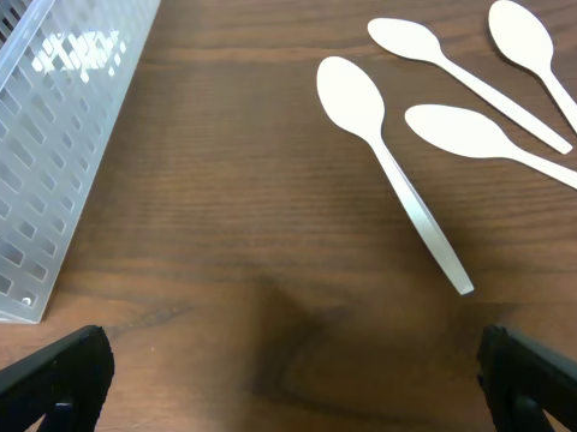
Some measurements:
Q1. Please state the horizontal and vertical adjustment that aligns the gripper's axis with the white basket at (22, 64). Reply in plain English.
A1. For a straight-on approach to the white basket, shift the end effector 0.122 m left and 0.060 m up.

Q2. Depth of the white basket from the viewer? Reply in plain English.
A2. The white basket has a depth from the camera of 0.177 m.

